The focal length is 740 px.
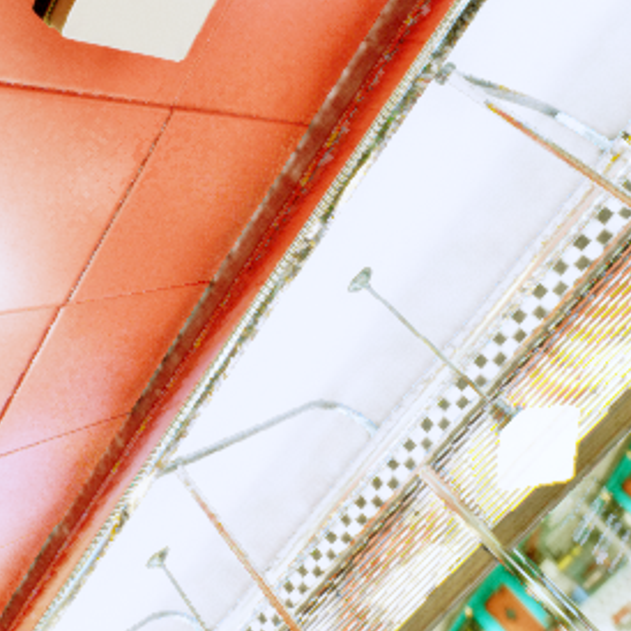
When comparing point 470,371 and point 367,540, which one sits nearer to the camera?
point 470,371

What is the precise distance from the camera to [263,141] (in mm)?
2171

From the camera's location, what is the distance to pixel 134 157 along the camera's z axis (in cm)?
178

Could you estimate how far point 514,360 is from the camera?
407cm

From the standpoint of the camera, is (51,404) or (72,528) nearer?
(51,404)

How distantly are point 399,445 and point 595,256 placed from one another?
1.53 meters

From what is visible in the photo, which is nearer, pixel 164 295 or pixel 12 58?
pixel 12 58

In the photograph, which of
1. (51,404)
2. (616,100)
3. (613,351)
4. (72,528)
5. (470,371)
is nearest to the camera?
(51,404)

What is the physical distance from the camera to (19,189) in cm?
157

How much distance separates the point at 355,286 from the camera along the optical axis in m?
3.32

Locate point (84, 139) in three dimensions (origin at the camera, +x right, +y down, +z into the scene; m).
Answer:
(-0.53, -0.40, 1.60)

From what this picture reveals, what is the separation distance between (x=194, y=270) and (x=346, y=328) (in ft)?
4.71

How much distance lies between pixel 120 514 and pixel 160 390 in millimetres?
554

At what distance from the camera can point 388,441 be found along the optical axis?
14.5ft

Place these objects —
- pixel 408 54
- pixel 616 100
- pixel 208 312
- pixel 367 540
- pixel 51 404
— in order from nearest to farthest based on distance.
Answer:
1. pixel 408 54
2. pixel 51 404
3. pixel 208 312
4. pixel 616 100
5. pixel 367 540

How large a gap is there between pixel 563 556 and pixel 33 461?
279cm

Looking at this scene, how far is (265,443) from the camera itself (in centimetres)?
422

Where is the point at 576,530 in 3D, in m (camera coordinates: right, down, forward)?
(1.27, 1.01, 4.13)

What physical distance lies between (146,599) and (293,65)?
3.80 meters

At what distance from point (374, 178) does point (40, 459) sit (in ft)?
5.06

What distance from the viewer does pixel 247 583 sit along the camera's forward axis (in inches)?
202

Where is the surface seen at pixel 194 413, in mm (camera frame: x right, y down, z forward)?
(-457, 334, 2785)

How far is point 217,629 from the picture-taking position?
17.3 ft
